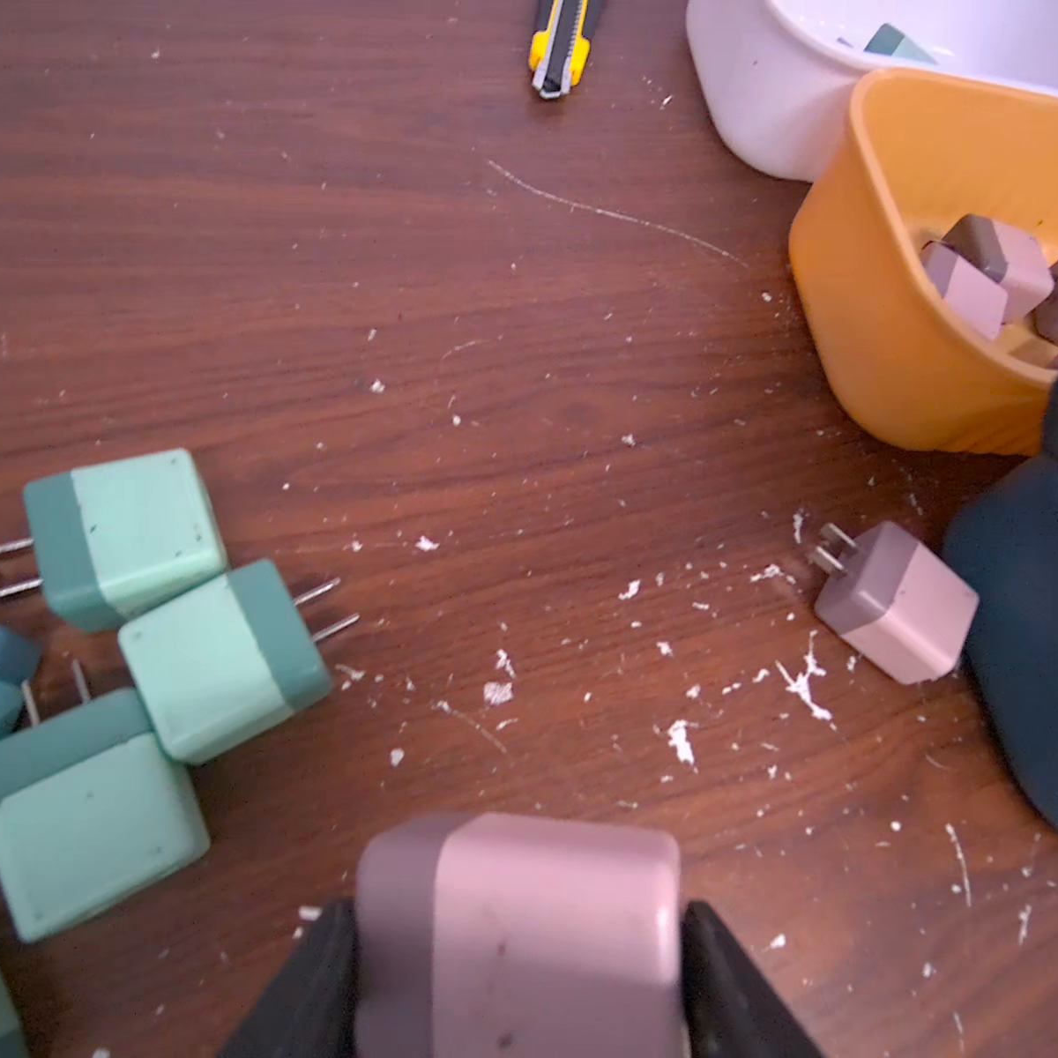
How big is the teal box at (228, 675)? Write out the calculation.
Real size ≈ 4.2 cm
Edges: (187, 593), (258, 733)
Size in the image = √((258 - 187)² + (733 - 593)²) = 157 px
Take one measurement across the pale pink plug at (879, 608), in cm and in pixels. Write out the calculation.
Real size ≈ 4.6 cm
Edges: (851, 646), (927, 548)
Size in the image = √((927 - 851)² + (646 - 548)²) = 124 px
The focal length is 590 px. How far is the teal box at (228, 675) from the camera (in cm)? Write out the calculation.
Depth = focal length · real size / size in the image = 590 · 4.2 / 157 = 15.8 cm
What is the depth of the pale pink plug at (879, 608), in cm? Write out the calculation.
Depth = focal length · real size / size in the image = 590 · 4.6 / 124 = 21.9 cm
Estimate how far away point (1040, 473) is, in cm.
21.3
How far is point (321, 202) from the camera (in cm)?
26.2
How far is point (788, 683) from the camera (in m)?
0.231
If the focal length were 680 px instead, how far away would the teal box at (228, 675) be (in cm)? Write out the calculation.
Depth = focal length · real size / size in the image = 680 · 4.2 / 157 = 18.2 cm
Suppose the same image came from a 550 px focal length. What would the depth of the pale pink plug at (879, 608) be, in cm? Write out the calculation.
Depth = focal length · real size / size in the image = 550 · 4.6 / 124 = 20.4 cm
